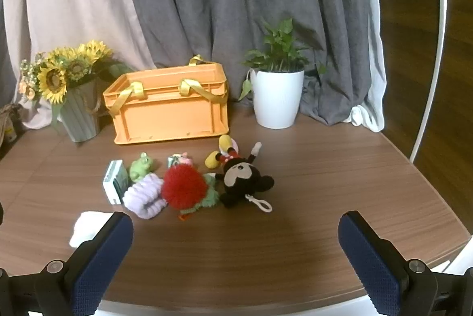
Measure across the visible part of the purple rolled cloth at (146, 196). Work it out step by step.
True span ≈ 6.5 cm
Endpoints: (133, 183), (161, 211)
Span in pixels = √((161 − 133)² + (211 − 183)²) = 40 px
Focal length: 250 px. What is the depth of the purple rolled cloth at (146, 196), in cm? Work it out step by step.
Distance = focal length × true span / span in pixels = 250 × 6.5 / 40 = 40.6 cm
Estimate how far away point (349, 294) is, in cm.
25.7
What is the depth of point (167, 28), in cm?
62.8
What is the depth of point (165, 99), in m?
0.537
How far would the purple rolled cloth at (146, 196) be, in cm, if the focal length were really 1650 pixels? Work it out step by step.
Distance = focal length × true span / span in pixels = 1650 × 6.5 / 40 = 268.1 cm
